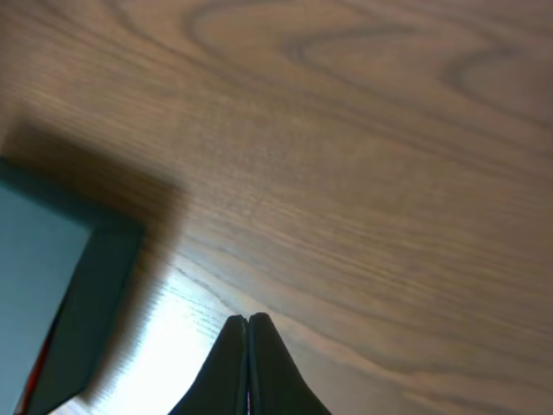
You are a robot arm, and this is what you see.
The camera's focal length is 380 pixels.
**Question:** whats closer to the camera the point at column 430, row 292 or the point at column 91, row 187
**Answer:** The nearer one is the point at column 430, row 292.

**Question:** Give me the range from the camera to the point at column 107, row 316.
**Answer:** I'd estimate 34.6 centimetres.

**Question:** The point at column 436, row 110 vs the point at column 60, row 163: is the first one farther from the camera?
**Answer:** No.

**Question:** Any idea how far the point at column 466, row 352 is from the point at column 436, row 110?
**Answer:** Estimated: 19.5 centimetres.

**Question:** please estimate depth for the point at column 360, row 357
**Answer:** The point at column 360, row 357 sits about 32.1 centimetres away.

